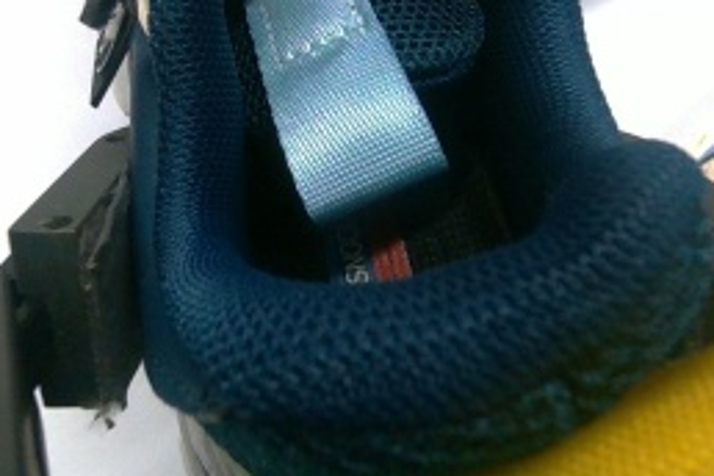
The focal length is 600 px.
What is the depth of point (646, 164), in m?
0.067
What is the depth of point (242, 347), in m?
0.061
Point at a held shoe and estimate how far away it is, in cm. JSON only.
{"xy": [397, 117], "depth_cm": 7.9}
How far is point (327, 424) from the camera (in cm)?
5.8
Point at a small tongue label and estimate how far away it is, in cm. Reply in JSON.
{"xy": [383, 258], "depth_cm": 8.4}
